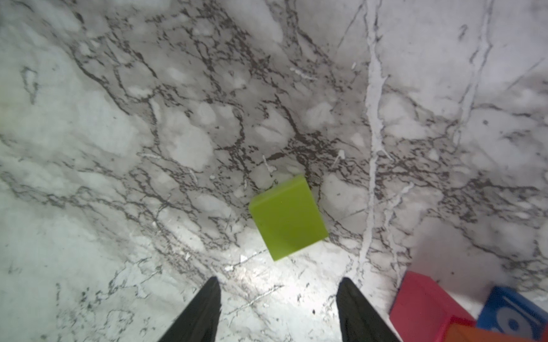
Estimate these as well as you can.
What is the distance between the blue numbered cube seen at column 512, row 315 and the surface at column 481, row 268, measured point to point, in inches?
About 0.9 inches.
So how far is the surface at column 272, row 90 from the surface at column 95, row 56, in inches?
About 3.5 inches.
Range to the surface at column 373, row 197, in inches?
About 4.5 inches.
